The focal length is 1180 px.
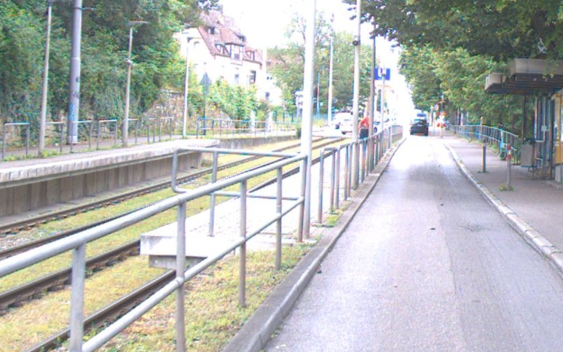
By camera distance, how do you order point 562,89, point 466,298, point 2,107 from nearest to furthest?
point 466,298 < point 562,89 < point 2,107

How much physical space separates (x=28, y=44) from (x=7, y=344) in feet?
81.5

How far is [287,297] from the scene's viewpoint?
9.02 meters

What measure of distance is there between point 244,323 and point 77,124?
3452 cm

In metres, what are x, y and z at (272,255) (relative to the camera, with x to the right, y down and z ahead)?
(-0.08, 0.75, 11.95)

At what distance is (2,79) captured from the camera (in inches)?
1436

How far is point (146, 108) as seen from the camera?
5423 centimetres

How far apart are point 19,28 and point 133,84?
15348 millimetres

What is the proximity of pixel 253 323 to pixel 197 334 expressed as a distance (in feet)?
2.75

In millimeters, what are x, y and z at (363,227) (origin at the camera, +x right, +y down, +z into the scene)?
(1110, 660, 16009)

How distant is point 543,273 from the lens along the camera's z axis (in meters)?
10.9

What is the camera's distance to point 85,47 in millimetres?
45059

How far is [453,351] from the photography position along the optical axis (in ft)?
24.0

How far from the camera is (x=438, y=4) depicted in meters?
24.5

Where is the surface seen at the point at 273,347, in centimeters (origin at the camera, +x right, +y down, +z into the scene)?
(-4, 105, 779)

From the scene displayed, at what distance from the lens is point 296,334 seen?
26.9ft

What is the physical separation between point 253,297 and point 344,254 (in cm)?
333

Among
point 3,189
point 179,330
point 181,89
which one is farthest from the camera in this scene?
point 181,89

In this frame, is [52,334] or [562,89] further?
[562,89]

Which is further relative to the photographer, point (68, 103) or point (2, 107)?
point (68, 103)

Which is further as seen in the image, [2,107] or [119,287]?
[2,107]

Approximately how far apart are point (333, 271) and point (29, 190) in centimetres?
2020

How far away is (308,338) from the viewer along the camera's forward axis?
7.95 m
